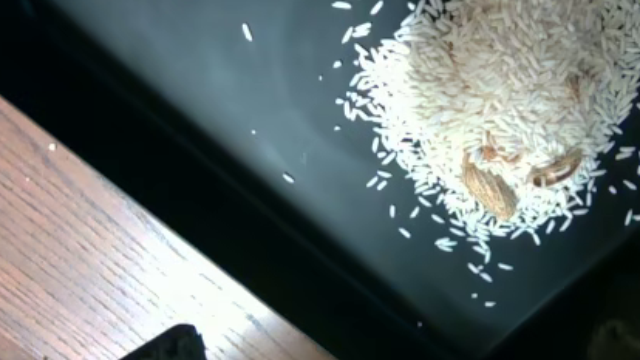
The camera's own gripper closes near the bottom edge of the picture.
Tell the distance of the fingers tips to the black tray near [152, 99].
A. 8 cm
B. 15 cm
C. 32 cm
-> B. 15 cm
